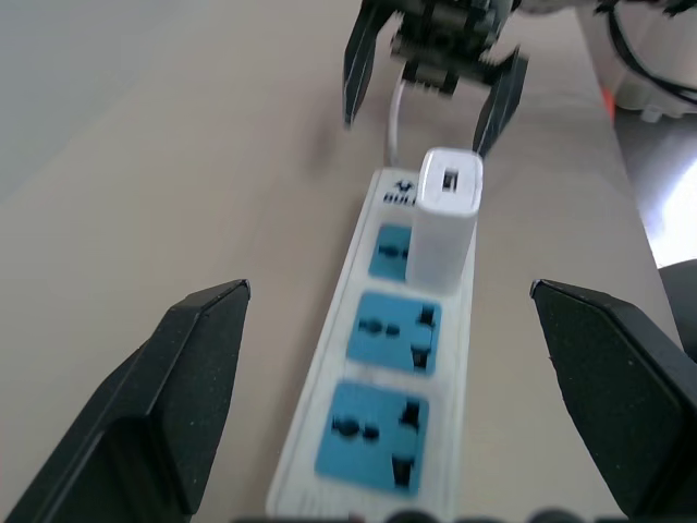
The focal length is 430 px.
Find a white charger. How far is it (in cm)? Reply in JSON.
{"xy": [449, 195], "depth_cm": 15.9}
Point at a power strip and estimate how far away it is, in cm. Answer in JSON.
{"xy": [301, 493], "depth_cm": 13.6}
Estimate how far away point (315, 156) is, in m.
0.295
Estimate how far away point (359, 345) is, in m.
0.168
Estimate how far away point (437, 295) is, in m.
0.183
